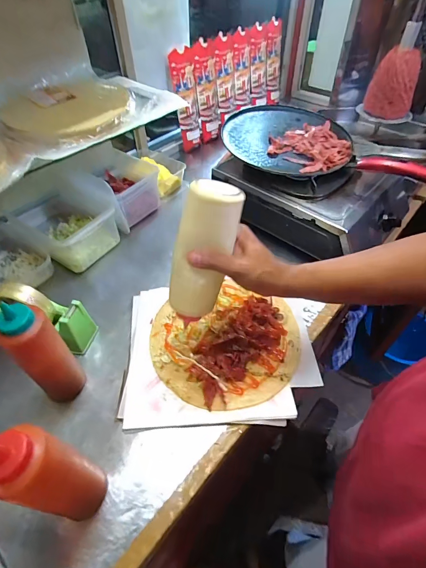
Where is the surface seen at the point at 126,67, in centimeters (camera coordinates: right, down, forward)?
(-22.1, -55.2, 79.1)

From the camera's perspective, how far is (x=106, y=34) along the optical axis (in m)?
0.706

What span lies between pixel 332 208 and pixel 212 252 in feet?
1.095

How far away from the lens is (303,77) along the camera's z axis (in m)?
1.301

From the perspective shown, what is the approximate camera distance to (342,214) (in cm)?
61.1

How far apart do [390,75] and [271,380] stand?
780mm

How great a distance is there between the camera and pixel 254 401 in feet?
1.570

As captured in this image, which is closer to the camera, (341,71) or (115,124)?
(115,124)

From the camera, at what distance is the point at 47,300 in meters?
0.522

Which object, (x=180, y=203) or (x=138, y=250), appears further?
(x=180, y=203)

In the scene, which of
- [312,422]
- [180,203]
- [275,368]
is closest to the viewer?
[275,368]

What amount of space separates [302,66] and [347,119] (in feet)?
1.423

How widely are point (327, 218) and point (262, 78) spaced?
80.1 centimetres

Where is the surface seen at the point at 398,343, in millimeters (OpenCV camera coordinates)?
(733, 234, 1240)

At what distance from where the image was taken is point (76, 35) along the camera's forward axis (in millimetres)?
688

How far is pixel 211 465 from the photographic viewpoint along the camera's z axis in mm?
430

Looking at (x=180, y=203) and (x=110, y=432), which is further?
(x=180, y=203)

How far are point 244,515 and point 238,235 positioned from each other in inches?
44.03

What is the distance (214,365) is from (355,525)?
0.261 metres

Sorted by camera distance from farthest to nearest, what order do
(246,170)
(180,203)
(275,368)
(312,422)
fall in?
1. (312,422)
2. (180,203)
3. (246,170)
4. (275,368)

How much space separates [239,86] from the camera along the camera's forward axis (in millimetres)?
1058

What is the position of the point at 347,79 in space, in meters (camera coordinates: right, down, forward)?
(0.447, -0.677, 1.021)

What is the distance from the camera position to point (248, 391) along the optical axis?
493 mm
